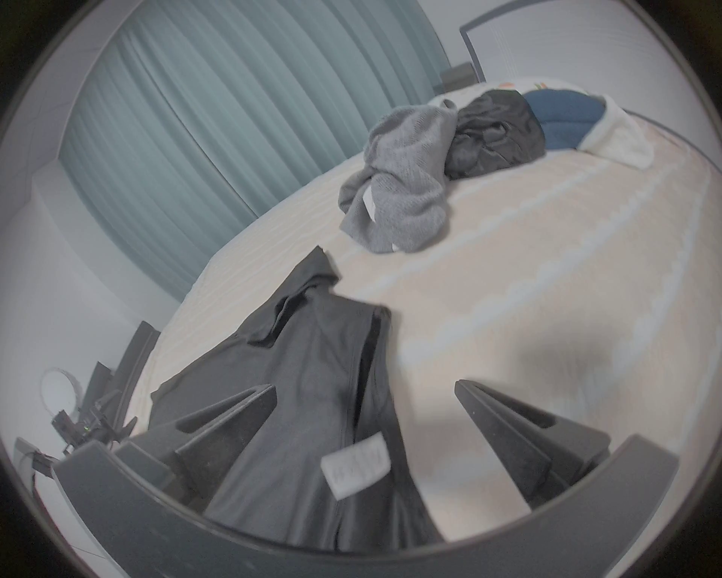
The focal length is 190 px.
foreground pick, pixel column 431, row 295 vs pixel column 276, row 202 - Pixel column 431, row 295
farther from camera (pixel column 208, row 439 vs pixel column 405, row 278) - Pixel column 405, row 278
estimated depth of pixel column 410, row 190 - 17.0 cm
